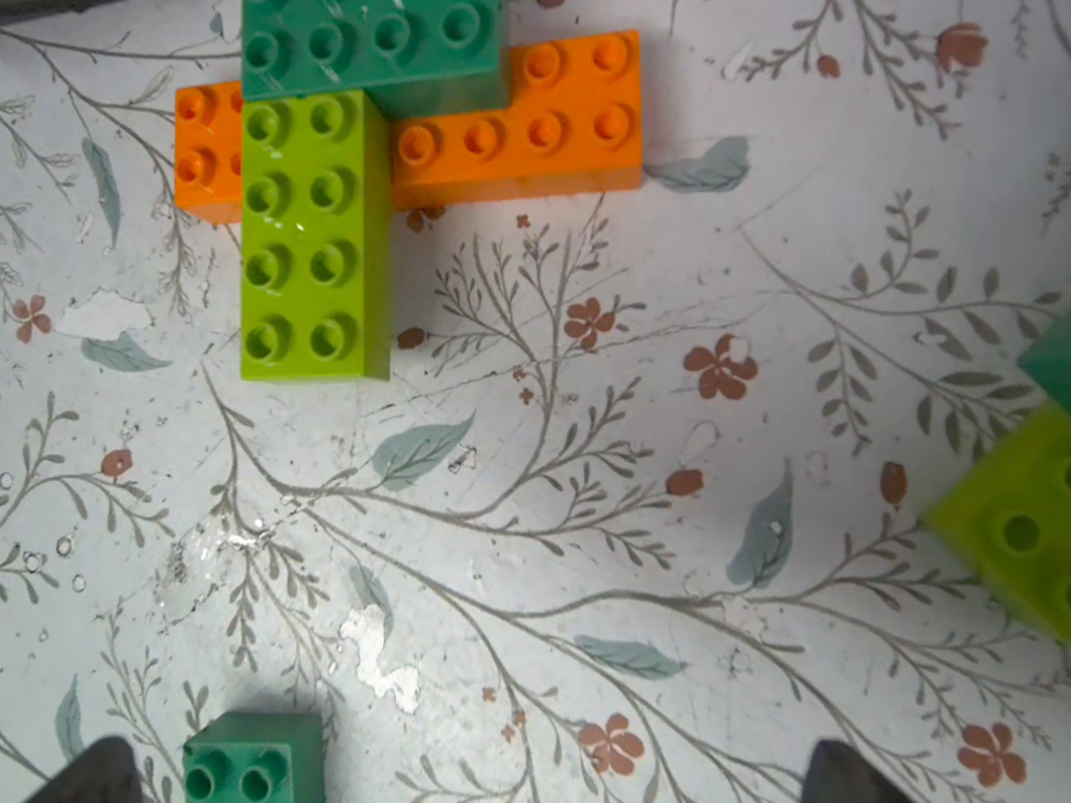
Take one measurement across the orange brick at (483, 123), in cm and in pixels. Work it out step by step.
Real size ≈ 6.3 cm
Endpoints: (392, 132), (642, 109)
Size in pixels = sqrt((642 - 392)^2 + (132 - 109)^2) = 251 px
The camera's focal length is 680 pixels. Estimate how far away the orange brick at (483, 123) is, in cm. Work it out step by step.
Distance = focal length * real size / size in pixels = 680 * 6.3 / 251 = 17.1 cm
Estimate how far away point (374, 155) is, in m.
0.167
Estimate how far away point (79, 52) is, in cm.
22.2
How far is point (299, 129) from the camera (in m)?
0.165
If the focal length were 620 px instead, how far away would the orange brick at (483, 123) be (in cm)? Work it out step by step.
Distance = focal length * real size / size in pixels = 620 * 6.3 / 251 = 15.6 cm
